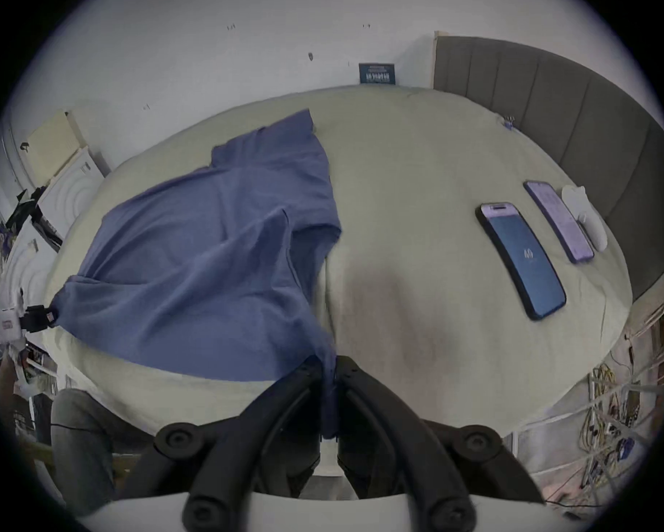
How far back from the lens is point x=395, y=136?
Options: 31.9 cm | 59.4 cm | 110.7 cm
31.9 cm
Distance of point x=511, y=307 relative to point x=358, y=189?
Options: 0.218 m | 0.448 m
0.218 m
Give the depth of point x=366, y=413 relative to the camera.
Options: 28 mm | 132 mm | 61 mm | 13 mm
61 mm
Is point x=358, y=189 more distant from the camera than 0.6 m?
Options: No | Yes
No
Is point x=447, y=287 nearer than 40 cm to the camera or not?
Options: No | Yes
Yes
